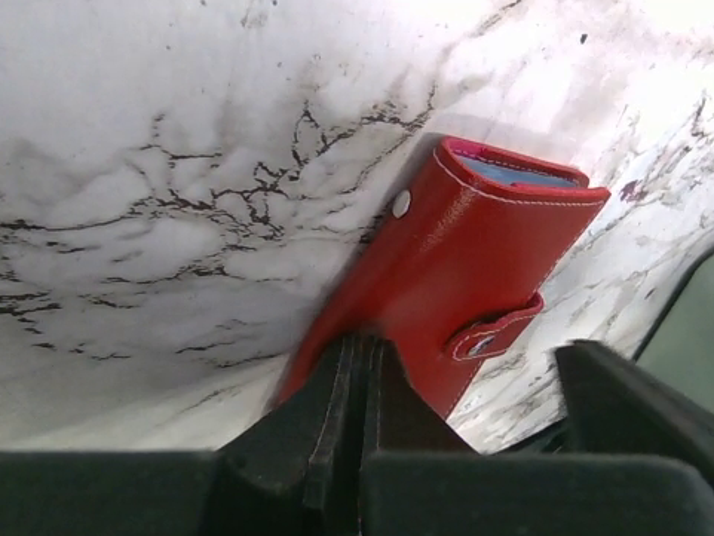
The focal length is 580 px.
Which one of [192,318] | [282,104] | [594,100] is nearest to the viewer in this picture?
[282,104]

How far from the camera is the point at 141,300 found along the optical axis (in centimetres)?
10.8

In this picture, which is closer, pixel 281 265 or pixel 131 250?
pixel 131 250

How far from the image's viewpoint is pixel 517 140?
0.142 meters

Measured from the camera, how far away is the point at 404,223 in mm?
126

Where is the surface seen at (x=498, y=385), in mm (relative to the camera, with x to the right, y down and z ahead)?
(68, 57, 277)

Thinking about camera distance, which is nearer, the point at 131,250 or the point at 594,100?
the point at 131,250

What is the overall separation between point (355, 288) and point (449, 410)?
86 millimetres

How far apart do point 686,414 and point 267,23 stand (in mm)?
148

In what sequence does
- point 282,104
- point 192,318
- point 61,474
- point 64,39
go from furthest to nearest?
point 192,318 > point 282,104 > point 64,39 > point 61,474

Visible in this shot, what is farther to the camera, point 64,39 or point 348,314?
point 348,314

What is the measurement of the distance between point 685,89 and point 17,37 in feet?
0.592

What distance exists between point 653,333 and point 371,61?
0.396 meters

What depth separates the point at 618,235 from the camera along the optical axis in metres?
0.231

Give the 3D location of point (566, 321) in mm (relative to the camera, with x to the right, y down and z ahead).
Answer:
(100, 25, 271)

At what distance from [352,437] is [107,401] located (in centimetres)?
6.1

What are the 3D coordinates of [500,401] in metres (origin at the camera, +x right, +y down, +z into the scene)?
(0.076, 0.070, 0.301)

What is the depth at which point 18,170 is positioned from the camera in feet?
0.261

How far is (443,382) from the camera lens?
180 mm

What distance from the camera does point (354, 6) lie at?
91 millimetres

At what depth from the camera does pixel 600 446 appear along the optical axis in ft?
0.563

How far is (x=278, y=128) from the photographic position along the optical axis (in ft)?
0.325

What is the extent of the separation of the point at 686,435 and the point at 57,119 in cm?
15.6
